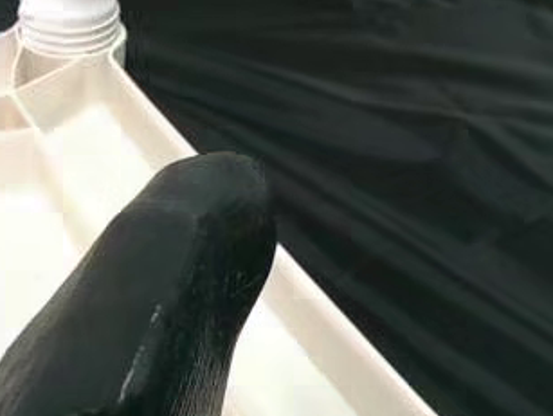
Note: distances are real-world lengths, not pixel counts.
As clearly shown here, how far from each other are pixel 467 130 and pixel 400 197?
8.4cm

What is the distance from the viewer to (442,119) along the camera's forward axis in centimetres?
44.1

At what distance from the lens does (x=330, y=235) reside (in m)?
0.355

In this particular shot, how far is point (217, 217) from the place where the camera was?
0.265ft

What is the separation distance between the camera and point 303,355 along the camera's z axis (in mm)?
292

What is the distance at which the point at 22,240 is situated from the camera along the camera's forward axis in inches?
13.06

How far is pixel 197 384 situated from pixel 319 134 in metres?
0.354

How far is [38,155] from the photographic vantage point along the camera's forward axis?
344 millimetres

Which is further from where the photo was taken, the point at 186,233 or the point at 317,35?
the point at 317,35

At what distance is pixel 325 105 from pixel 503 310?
17.5 cm

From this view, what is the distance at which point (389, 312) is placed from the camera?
12.58 inches

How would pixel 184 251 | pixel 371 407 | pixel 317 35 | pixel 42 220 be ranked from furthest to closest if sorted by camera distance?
pixel 317 35 > pixel 42 220 > pixel 371 407 > pixel 184 251

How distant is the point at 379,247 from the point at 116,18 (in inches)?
7.44

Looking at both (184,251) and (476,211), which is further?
(476,211)

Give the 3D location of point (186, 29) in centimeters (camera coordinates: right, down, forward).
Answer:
(-5.9, -12.0, 49.2)

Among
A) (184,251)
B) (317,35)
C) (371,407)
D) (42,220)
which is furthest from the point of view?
(317,35)

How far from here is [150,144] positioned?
0.365m

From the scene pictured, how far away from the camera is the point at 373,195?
15.03 inches

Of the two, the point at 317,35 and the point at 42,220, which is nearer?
the point at 42,220

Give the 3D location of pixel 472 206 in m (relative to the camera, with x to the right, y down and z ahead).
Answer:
(0.104, -0.001, 0.381)

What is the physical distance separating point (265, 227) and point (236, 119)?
1.084ft

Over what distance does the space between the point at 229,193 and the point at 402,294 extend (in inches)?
9.95

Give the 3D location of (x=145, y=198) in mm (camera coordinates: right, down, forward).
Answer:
(-14, -1, 85)
